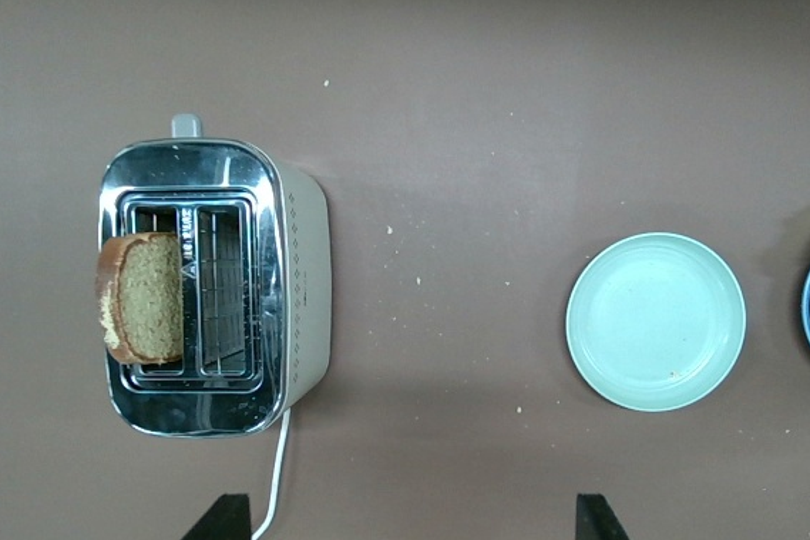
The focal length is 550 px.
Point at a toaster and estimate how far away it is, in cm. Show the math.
Location: (248, 218)
Endpoints: (210, 139), (222, 435)
Span in pixels = √((222 - 210)² + (435 - 139)²) = 296 px
True span ≈ 24.2 cm
Depth = focal length × true span / span in pixels = 550 × 24.2 / 296 = 45.0 cm
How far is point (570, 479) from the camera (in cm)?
64.4
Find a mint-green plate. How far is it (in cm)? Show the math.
Location: (655, 312)
Endpoints: (656, 232), (656, 411)
Span in pixels = 411 - 232 = 179 px
True span ≈ 19.9 cm
Depth = focal length × true span / span in pixels = 550 × 19.9 / 179 = 61.1 cm
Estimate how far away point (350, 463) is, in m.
0.647
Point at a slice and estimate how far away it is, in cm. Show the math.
Location: (140, 298)
Endpoints: (138, 234), (138, 362)
Span in pixels = 362 - 234 = 128 px
True span ≈ 10.0 cm
Depth = focal length × true span / span in pixels = 550 × 10.0 / 128 = 43.0 cm
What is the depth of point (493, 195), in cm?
62.2
